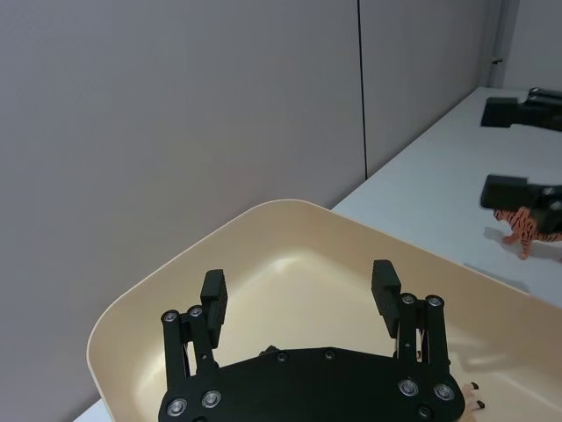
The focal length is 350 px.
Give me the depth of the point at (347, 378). I'd say 0.105 m.
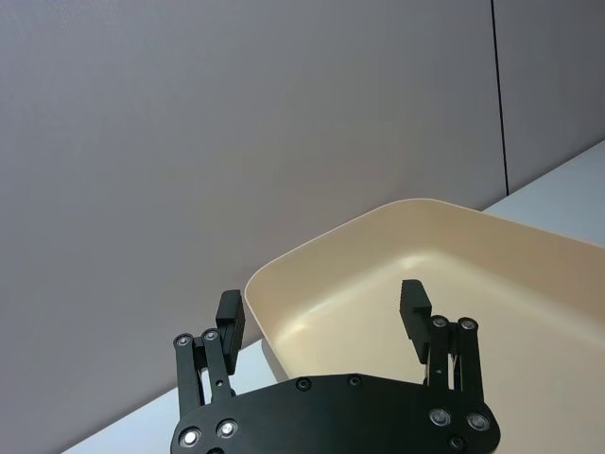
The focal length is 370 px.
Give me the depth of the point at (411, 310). I'd say 0.162 m.
